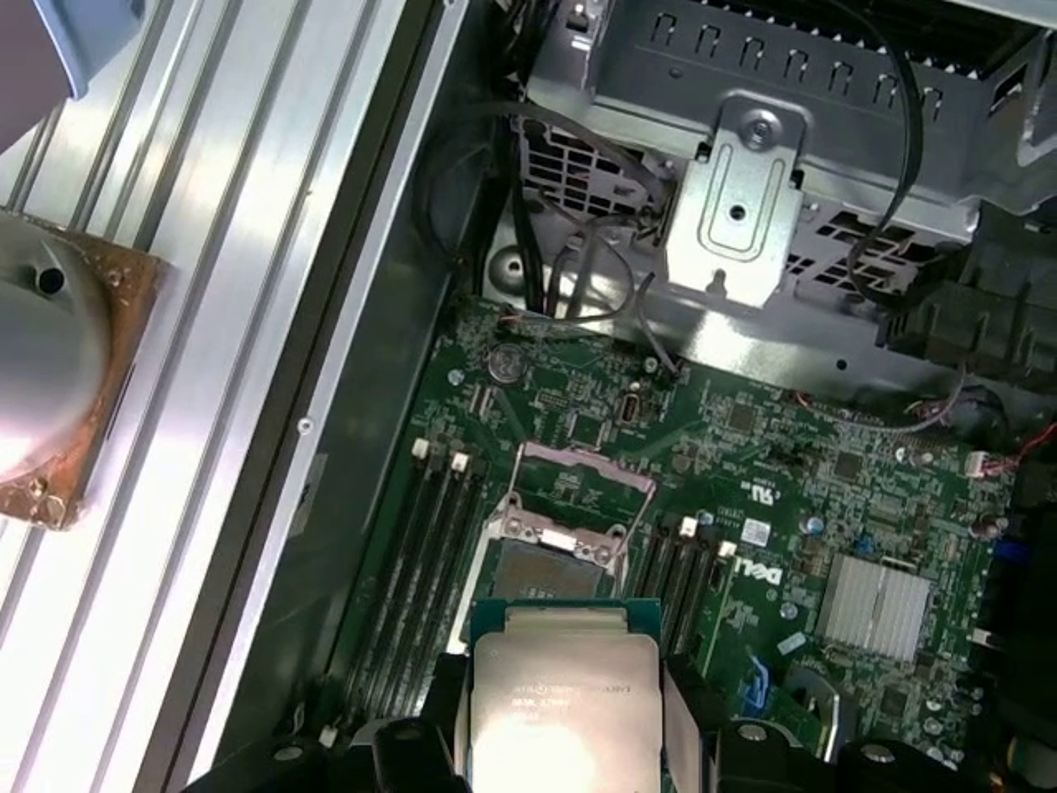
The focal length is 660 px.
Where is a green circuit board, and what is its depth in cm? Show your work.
Pixel: (790, 488)
Edge pixels: (387, 494), (968, 656)
Size in pixels = √((968 - 387)² + (656 - 494)²) = 603 px
Physical size ≈ 30.0 cm
Distance from the camera = focal length × physical size / size in pixels = 660 × 30.0 / 603 = 32.8 cm
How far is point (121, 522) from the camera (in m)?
0.346
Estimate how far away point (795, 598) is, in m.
0.325
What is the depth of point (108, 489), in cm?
34.8
